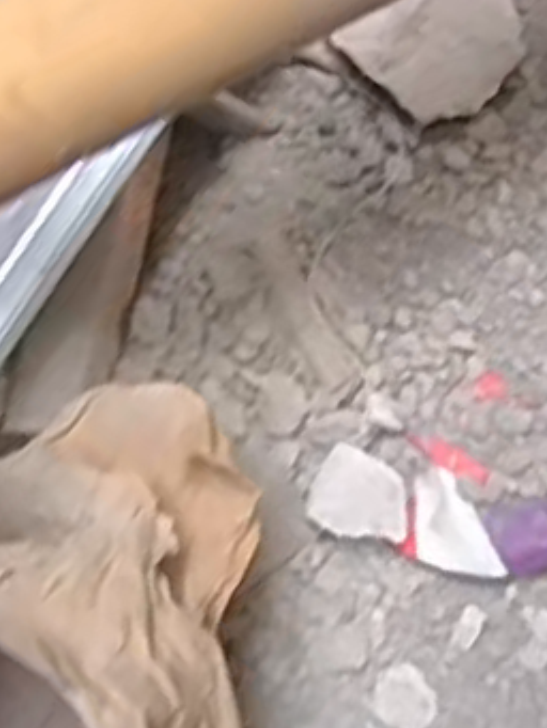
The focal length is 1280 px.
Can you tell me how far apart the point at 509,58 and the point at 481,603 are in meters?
0.261

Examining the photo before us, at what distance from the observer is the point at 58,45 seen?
0.396m

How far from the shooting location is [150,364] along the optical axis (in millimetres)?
641

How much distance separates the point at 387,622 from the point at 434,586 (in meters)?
0.027

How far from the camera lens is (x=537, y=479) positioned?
1.959ft

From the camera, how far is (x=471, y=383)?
2.032 feet

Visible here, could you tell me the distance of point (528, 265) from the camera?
62.2 centimetres

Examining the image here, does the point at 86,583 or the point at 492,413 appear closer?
the point at 86,583

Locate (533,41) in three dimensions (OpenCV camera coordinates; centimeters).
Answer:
(13.2, -16.4, 62.8)

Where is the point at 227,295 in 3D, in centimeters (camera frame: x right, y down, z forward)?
(-2.3, -3.5, 64.8)

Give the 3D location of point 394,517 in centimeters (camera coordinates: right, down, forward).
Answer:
(5.6, 6.9, 59.4)

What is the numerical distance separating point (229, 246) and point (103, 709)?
30.8cm

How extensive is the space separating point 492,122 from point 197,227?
161 millimetres

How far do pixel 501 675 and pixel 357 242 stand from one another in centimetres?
21.7

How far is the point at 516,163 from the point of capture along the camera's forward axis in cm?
63.0

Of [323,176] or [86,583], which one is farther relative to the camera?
[323,176]

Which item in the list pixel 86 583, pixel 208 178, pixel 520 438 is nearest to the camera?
pixel 86 583

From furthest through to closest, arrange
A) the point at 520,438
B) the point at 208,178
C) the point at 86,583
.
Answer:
the point at 208,178 > the point at 520,438 > the point at 86,583

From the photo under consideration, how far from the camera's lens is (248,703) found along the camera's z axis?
24.13 inches

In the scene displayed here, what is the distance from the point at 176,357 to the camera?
0.643 m

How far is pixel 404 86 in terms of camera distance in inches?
24.12

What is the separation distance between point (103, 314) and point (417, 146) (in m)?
0.176
